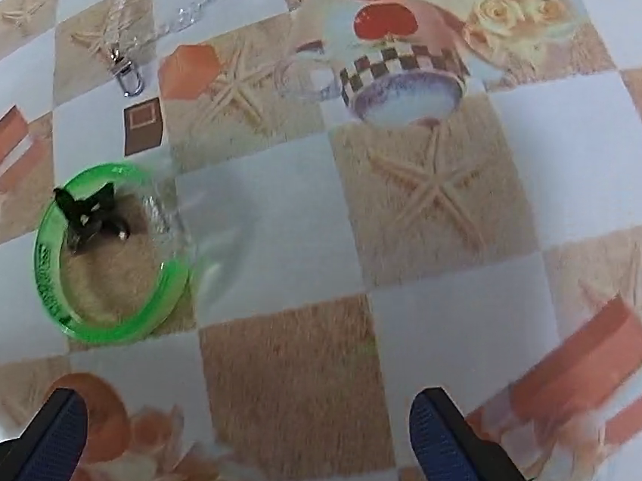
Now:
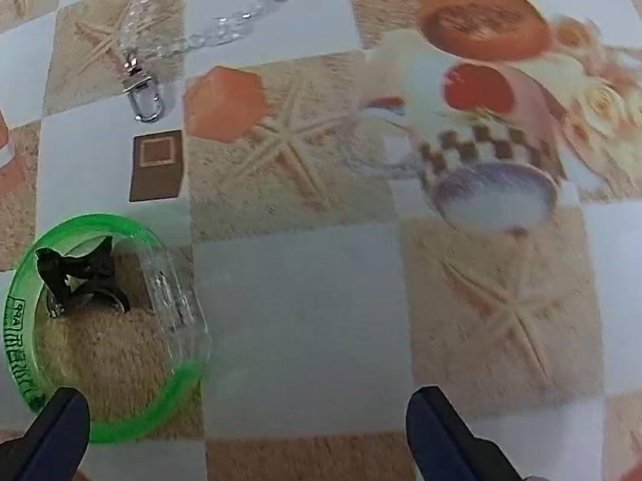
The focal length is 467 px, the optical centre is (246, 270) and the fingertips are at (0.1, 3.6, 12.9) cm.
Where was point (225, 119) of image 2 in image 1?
[190, 82]
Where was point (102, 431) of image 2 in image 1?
[117, 336]
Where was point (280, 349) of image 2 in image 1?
[248, 243]
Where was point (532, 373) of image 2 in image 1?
[463, 234]
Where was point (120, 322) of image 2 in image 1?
[125, 247]
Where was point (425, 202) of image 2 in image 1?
[348, 113]
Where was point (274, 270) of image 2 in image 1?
[236, 184]
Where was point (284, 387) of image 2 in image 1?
[254, 274]
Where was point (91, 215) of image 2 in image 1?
[97, 167]
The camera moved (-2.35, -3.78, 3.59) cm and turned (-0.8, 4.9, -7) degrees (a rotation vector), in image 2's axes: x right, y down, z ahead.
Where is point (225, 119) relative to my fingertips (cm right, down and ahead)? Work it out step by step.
In image 1: (190, 82)
Lens distortion: too large to triangulate
Depth by eye ~ 15.6 cm
Right of the camera ~ -0.7 cm
Down from the camera ~ -5.3 cm
From the fingertips = (right, down, depth) - fingertips = (-0.7, -5.3, 15.6) - (0.1, 3.6, 12.9) = (-0.8, -8.9, 2.7) cm
Between the fingers? no
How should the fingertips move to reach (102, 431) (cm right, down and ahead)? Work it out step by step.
In image 1: (117, 336)
Lens distortion: too large to triangulate
Depth by eye ~ 13.9 cm
Right of the camera ~ -4.6 cm
Down from the camera ~ 5.2 cm
From the fingertips = (right, down, depth) - fingertips = (-4.6, 5.2, 13.9) - (0.1, 3.6, 12.9) = (-4.7, 1.6, 1.0) cm
Between the fingers? maybe
